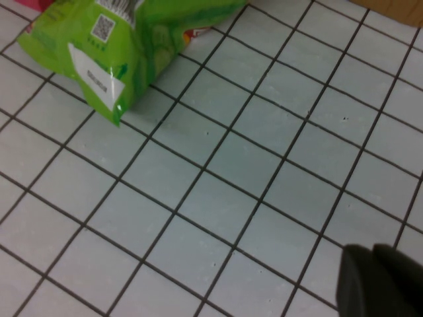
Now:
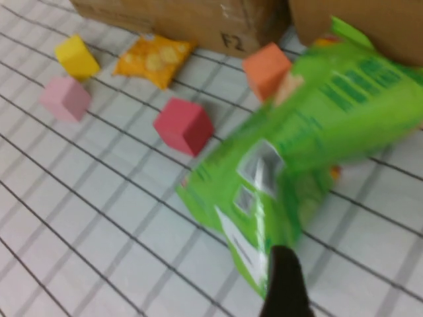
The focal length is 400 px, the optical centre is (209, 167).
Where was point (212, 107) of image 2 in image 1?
out of view
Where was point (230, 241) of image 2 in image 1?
[83, 79]
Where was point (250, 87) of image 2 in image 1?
out of view
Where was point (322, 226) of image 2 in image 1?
[171, 83]
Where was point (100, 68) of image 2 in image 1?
out of view
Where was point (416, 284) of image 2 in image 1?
[245, 129]
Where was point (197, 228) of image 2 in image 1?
[44, 80]
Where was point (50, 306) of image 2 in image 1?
out of view
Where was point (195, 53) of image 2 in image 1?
out of view
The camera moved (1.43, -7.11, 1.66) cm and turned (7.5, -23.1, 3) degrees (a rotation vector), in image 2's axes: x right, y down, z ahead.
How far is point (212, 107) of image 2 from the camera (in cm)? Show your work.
In image 1: out of view, so can't triangulate
Estimated depth ~ 39.6 cm
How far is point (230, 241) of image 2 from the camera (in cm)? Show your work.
In image 1: (83, 79)
Lens distortion: small
With the camera's turn undone = (83, 79) rotated by (-7.5, 23.1, -3) degrees = (246, 138)
Shift in y = 138 - 241 = -103 px
Pixels from centre = 138 - 167 = -29 px
Depth = (focal length * move down - pixels from centre * move ahead) / shift = (400 * (-7.11) - (-29) * 1.66) / (-103) = (-2844 - (-48.14)) / (-103) = -2795.86 / (-103) = 27.1 cm
